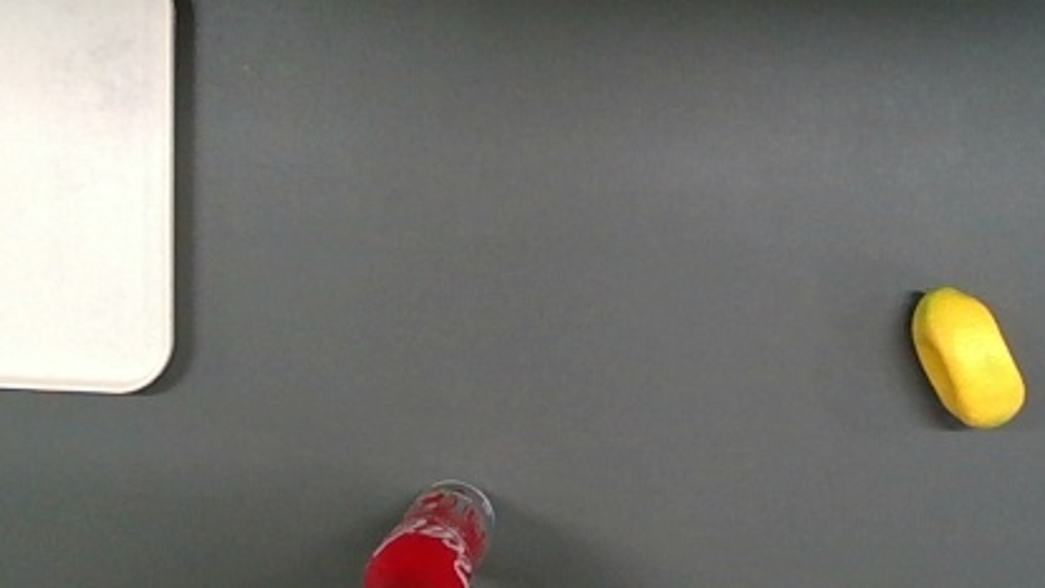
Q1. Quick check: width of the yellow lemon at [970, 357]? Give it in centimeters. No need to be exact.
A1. I'd say 5 centimeters.

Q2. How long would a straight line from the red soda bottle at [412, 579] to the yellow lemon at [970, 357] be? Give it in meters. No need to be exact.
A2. Close to 0.32 meters.

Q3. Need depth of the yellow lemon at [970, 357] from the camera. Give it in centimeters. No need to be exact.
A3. Roughly 54 centimeters.

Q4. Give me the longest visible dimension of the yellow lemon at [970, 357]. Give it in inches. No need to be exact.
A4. I'd put the yellow lemon at [970, 357] at 3 inches.

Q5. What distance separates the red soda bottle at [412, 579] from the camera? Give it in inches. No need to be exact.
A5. About 19 inches from the camera.

